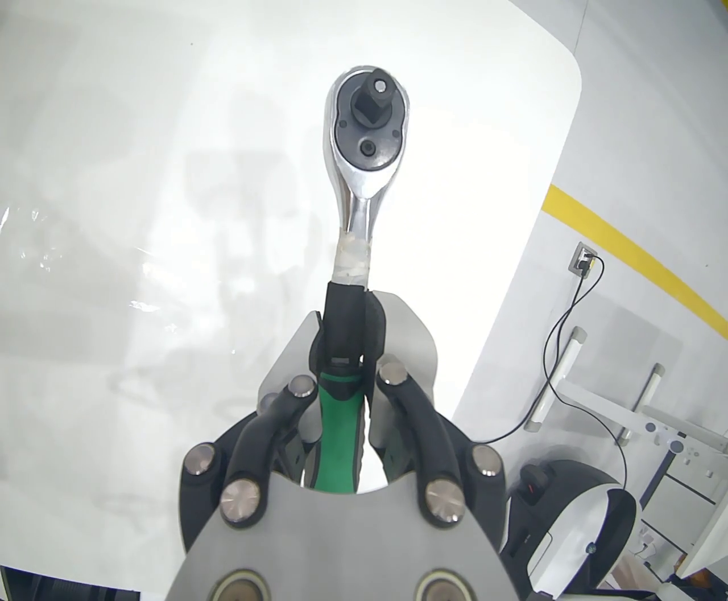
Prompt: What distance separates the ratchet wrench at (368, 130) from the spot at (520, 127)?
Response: 19.4 centimeters.

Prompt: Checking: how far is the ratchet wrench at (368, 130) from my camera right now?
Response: 9.0 centimeters.

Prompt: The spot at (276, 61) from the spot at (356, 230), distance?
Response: 14.8 centimeters.

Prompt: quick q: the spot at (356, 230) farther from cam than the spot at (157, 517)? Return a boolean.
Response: False

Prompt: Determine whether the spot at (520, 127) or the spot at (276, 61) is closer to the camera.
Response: The spot at (276, 61).

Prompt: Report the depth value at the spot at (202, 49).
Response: 15.2 centimeters.

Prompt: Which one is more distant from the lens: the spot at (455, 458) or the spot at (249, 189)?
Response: The spot at (249, 189).

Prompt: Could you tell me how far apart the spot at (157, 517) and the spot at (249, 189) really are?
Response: 27.7 centimeters.

